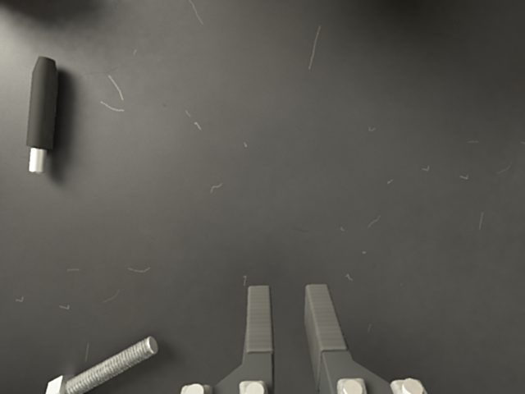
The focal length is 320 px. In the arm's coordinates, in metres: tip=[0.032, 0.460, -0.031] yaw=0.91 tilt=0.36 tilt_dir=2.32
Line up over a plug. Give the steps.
Plug: at (42, 112)
Spot straight below the gripper: (279, 282)
Offset right in the image ≈ -0.098 m
Offset up in the image ≈ 0.079 m
Image right, in the arm's axes = (cos(yaw), sin(yaw)) = (cos(0.91), sin(0.91)) = (0.614, 0.790)
Image up, in the arm's axes = (-sin(yaw), cos(yaw)) = (-0.790, 0.614)
Move = offset right × image right + offset up × image up = -0.098 × (0.614, 0.790) + 0.079 × (-0.790, 0.614) = (-0.123, -0.029) m
New position = tip + move = (0.032, 0.460) + (-0.123, -0.029) = (-0.091, 0.431) m
Distance to move = √((-0.123)² + (-0.029)²) = 0.126 m
Already lined up (within 0.02 m)? 0.126 ≥ 0.02, so no
